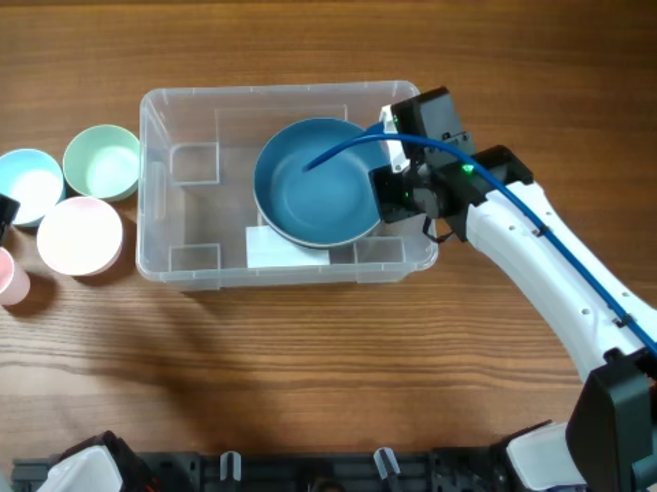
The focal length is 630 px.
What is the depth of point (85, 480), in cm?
60.4
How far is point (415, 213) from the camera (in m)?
0.746
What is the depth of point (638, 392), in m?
0.414
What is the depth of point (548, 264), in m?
0.489
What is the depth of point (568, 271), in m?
0.480
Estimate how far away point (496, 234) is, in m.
0.532
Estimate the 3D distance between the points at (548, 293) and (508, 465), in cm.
29.4
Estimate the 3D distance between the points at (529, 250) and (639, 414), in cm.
14.4
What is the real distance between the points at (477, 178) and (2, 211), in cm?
46.5
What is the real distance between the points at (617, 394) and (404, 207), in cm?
37.1
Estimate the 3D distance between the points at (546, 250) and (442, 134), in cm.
17.2
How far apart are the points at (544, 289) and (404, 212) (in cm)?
27.1
